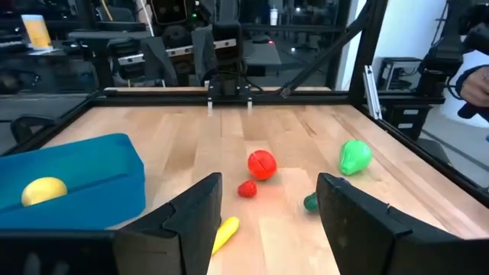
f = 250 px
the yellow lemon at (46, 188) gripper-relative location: Left by 25.2 cm, then down by 10.0 cm, then forward by 16.0 cm
